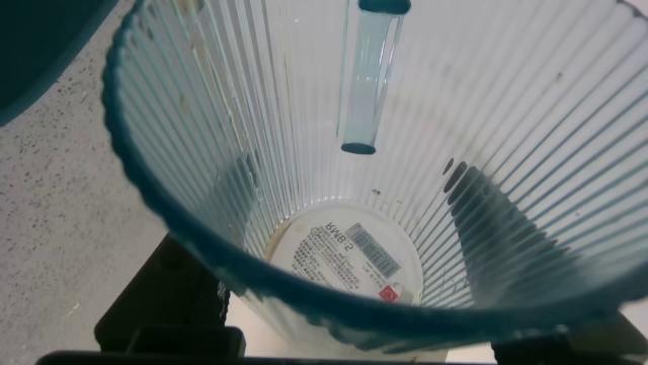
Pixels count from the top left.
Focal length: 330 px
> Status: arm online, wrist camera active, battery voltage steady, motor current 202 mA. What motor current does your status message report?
202 mA
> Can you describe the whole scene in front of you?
A see-through, ribbed container with a teal tint fills most of the view, and a round white label with a barcode and mirrored text is visible at its bottom. Dark gripper parts show at the lower edge and through the container's sides. A pale speckled surface is on the left, with a dark teal shape in the upper left corner.
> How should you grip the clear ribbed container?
Hold it gently by its sides, without squeezing hard enough to bend the plastic.
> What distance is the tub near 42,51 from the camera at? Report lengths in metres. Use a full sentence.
The distance from the camera to the tub near 42,51 is 0.106 m.
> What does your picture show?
It shows a close view into a clear, ribbed plastic container with a teal rim and a round printed label at its base.
